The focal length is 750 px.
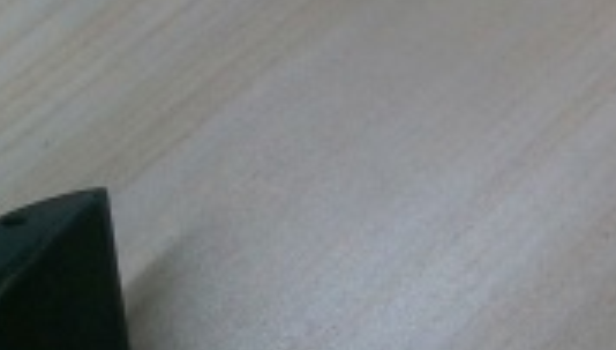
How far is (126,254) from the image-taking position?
137mm

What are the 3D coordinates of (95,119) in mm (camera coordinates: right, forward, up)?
(-40, 151, 11)

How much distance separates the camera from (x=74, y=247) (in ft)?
0.284

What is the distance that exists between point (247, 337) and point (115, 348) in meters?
0.033

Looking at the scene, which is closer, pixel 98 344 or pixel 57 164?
pixel 98 344

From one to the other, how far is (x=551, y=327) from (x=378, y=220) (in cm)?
3.5

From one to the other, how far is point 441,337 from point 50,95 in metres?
0.089

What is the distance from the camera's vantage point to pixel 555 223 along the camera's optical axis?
5.09 inches

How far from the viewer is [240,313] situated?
5.10 inches

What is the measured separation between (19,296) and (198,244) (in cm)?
6.0

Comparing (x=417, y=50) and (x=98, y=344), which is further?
(x=417, y=50)

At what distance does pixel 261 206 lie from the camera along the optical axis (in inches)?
5.44

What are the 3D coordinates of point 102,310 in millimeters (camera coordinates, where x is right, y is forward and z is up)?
(-24, 93, -16)

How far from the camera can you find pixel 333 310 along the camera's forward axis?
12.8cm

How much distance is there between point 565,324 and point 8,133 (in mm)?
109

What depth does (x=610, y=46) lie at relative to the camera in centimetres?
14.4

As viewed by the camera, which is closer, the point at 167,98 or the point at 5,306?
the point at 5,306

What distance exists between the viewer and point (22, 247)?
0.262ft

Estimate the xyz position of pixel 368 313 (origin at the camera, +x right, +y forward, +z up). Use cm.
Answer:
(1.0, 12.7, -2.3)

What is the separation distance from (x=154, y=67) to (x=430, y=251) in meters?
0.067

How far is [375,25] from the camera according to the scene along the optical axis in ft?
0.502
